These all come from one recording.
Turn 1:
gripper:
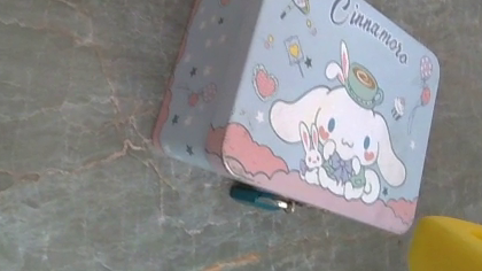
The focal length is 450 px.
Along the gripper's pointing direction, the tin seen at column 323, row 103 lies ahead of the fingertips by 15.4 cm.
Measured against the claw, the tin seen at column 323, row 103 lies right.
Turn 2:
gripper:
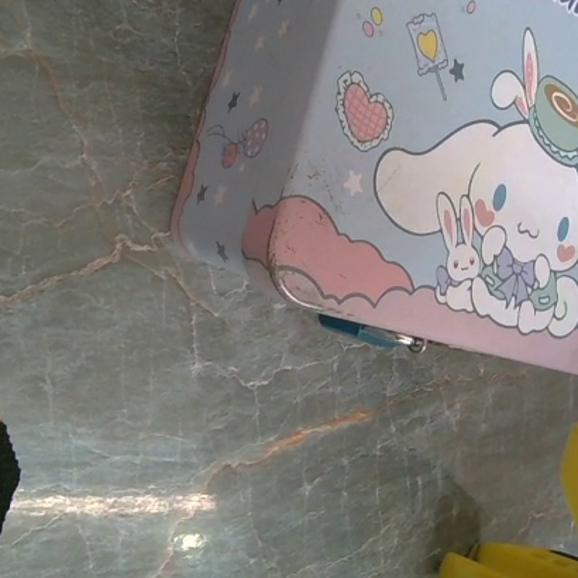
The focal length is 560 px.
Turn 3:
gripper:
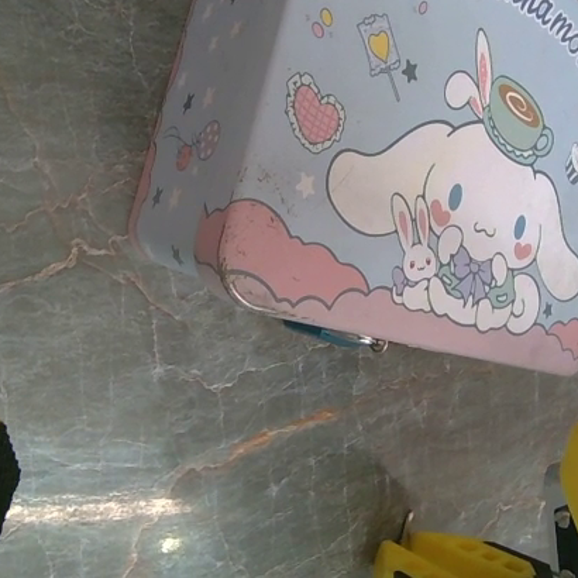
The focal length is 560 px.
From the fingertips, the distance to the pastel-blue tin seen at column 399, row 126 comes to 9.3 cm.
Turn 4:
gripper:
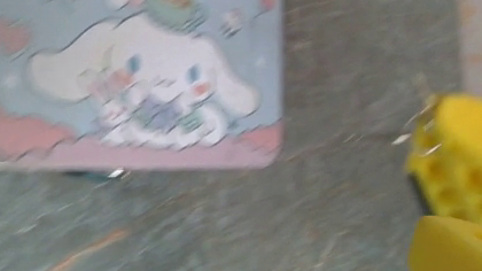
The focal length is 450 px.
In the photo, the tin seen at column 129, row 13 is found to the left of the gripper.
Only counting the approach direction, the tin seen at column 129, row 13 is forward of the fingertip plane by 12.7 cm.
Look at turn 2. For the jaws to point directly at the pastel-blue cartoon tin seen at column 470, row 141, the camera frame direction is up.
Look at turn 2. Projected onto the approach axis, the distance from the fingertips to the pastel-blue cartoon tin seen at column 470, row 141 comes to 8.4 cm.
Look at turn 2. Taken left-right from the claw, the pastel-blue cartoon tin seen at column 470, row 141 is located 5.1 cm right.
